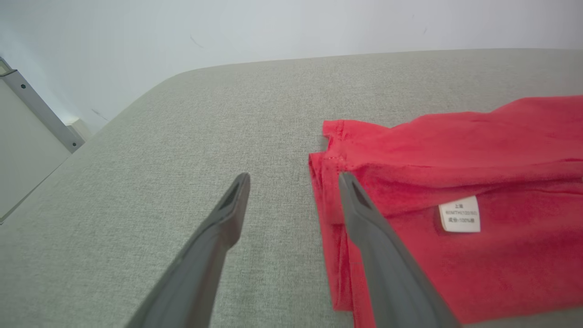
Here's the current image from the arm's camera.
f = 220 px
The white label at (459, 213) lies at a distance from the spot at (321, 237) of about 0.091 metres.
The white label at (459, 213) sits 0.141 metres from the camera.
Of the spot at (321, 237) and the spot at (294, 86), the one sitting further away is the spot at (294, 86).
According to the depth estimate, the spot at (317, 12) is 0.518 metres from the camera.
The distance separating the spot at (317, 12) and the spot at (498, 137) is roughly 0.497 metres.
